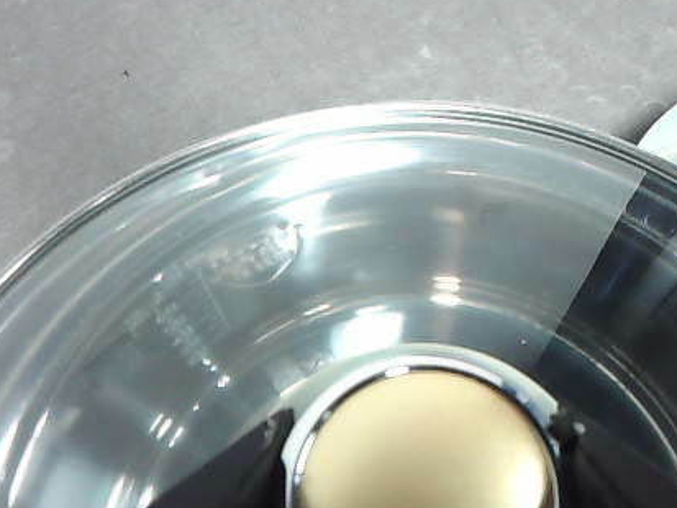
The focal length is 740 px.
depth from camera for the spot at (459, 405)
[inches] ~4.3 inches
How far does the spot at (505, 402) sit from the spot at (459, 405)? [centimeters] ~0.7 centimeters
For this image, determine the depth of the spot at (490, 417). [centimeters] ~10.8 centimeters
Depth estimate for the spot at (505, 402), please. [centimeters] ~10.9 centimeters
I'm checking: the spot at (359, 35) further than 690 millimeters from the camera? No
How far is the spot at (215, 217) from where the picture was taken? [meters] ~0.194 meters
